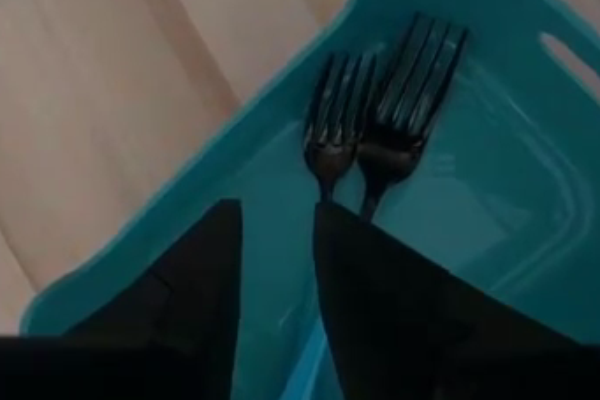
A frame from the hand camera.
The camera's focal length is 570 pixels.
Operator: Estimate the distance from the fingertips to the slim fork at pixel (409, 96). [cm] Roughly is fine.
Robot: The fingertips are 13 centimeters from the slim fork at pixel (409, 96).
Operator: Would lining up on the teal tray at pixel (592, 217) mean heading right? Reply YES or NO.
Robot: YES.
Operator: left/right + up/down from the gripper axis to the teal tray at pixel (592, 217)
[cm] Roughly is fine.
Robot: The in-plane displacement from the gripper axis to the teal tray at pixel (592, 217) amounts to 13 centimeters to the right and 5 centimeters down.
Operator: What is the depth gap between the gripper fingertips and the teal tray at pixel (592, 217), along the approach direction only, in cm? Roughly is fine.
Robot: Approx. 10 centimeters.
